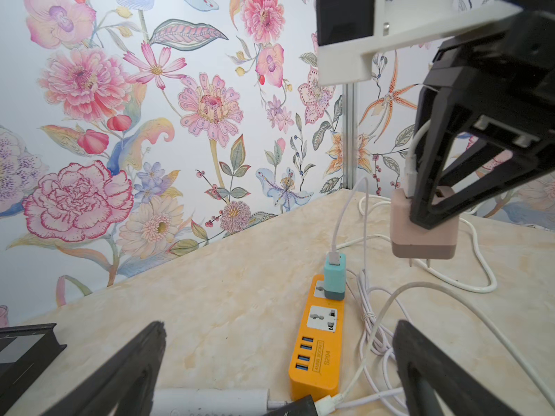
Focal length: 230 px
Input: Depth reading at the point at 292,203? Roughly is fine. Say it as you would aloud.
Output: Twenty-nine inches
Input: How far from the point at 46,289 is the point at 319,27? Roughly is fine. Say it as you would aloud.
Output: Twenty-two inches
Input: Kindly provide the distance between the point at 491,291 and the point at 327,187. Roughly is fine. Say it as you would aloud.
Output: Twenty-two inches
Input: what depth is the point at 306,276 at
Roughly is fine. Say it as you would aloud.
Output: Sixteen inches
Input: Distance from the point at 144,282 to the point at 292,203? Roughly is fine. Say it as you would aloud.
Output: Eighteen inches
